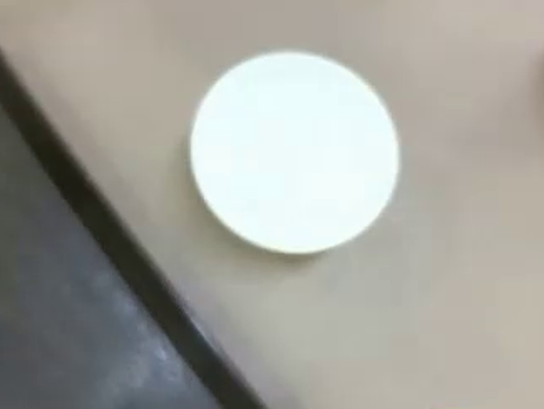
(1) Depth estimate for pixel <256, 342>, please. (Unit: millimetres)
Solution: About 340 millimetres.
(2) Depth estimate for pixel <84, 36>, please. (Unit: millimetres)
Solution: About 365 millimetres.
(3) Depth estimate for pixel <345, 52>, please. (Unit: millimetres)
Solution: About 395 millimetres.
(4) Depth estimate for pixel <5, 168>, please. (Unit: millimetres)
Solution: About 335 millimetres.
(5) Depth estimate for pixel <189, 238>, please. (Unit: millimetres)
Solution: About 347 millimetres.
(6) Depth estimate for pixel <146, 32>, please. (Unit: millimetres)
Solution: About 373 millimetres.
